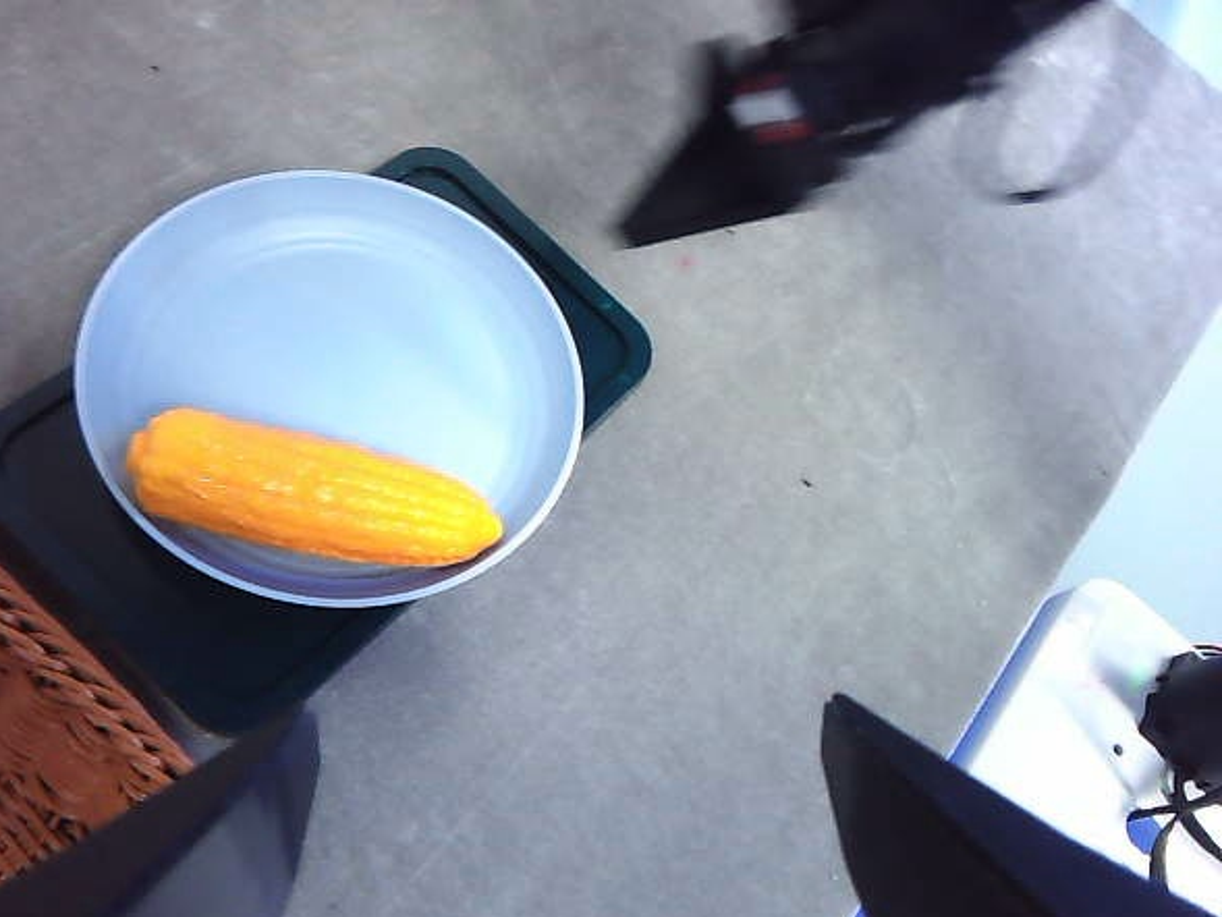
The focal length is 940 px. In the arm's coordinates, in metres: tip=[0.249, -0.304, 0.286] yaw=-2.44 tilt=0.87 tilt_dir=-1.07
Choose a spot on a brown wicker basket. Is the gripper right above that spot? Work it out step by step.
Brown wicker basket: at (25, 747)
Spot straight below the gripper: (416, 903)
Gap right in the picture ≈ -0.136 m
Gap up in the picture ≈ 0.044 m
Picture right, in the arm's axes = (cos(yaw), sin(yaw)) = (cos(-2.44), sin(-2.44)) = (-0.764, -0.645)
Picture up, in the arm's axes = (-sin(yaw), cos(yaw)) = (0.645, -0.764)
Move = gap right * picture right + gap up * picture up = -0.136 * (-0.764, -0.645) + 0.044 * (0.645, -0.764) = (0.132, 0.054) m
Target = tip + move = (0.249, -0.304) + (0.132, 0.054) = (0.381, -0.250) m
Distance to move = sqrt(0.132^2 + 0.054^2) = 0.143 m
Lined up (within 0.02 m)? 0.143 >= 0.02, so no
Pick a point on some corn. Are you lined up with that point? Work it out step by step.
Corn: at (252, 482)
Spot straight below the gripper: (416, 903)
Gap right in the picture ≈ -0.075 m
Gap up in the picture ≈ 0.136 m
Picture right, in the arm's axes = (cos(yaw), sin(yaw)) = (cos(-2.44), sin(-2.44)) = (-0.764, -0.645)
Picture up, in the arm's axes = (-sin(yaw), cos(yaw)) = (0.645, -0.764)
Move = gap right * picture right + gap up * picture up = -0.075 * (-0.764, -0.645) + 0.136 * (0.645, -0.764) = (0.145, -0.056) m
Target = tip + move = (0.249, -0.304) + (0.145, -0.056) = (0.394, -0.360) m
Distance to move = sqrt(0.145^2 + (-0.056)^2) = 0.155 m
Lined up (within 0.02 m)? 0.155 >= 0.02, so no
